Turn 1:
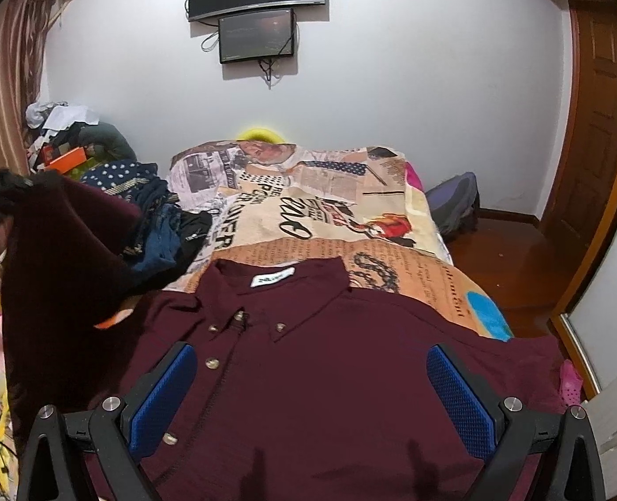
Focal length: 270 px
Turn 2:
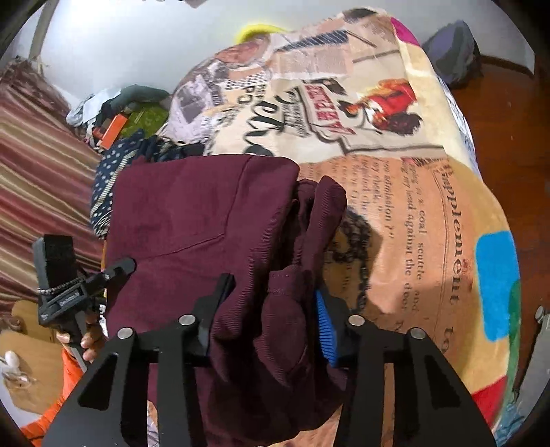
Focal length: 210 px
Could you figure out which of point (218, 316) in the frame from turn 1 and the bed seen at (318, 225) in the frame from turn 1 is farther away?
the bed seen at (318, 225) in the frame from turn 1

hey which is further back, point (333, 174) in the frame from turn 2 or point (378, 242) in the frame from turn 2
point (333, 174) in the frame from turn 2

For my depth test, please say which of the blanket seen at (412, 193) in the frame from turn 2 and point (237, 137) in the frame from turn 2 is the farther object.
point (237, 137) in the frame from turn 2

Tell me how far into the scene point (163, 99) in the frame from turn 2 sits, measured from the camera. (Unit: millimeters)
1346mm

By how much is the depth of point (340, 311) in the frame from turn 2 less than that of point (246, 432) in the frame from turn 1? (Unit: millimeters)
86mm

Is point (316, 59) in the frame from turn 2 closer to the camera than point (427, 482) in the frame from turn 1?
no

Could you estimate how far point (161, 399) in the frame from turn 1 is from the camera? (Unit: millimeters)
71mm

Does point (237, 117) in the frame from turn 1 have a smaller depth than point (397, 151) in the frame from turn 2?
no

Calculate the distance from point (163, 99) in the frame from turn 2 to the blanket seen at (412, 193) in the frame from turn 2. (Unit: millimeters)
1851mm

